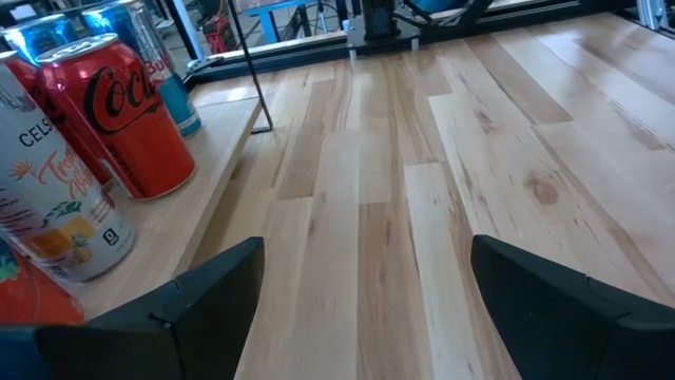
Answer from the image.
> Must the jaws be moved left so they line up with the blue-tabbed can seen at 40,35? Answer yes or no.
Yes
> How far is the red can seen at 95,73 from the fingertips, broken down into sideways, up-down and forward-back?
6.9 inches left, 2.1 inches up and 5.7 inches forward
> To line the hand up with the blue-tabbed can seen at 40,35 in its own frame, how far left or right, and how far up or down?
10.7 inches left and 3.3 inches up
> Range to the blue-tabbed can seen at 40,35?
11.7 inches
